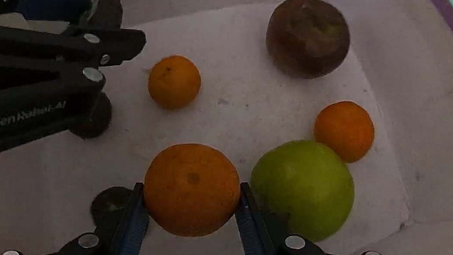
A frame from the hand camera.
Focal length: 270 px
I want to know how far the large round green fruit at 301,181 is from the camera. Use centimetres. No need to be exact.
About 13 centimetres.
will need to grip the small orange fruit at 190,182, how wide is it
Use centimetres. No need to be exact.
About 4 centimetres.
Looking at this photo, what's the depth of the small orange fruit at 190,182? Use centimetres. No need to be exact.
About 10 centimetres.
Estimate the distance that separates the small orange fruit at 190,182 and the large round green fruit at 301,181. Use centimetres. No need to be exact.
About 7 centimetres.
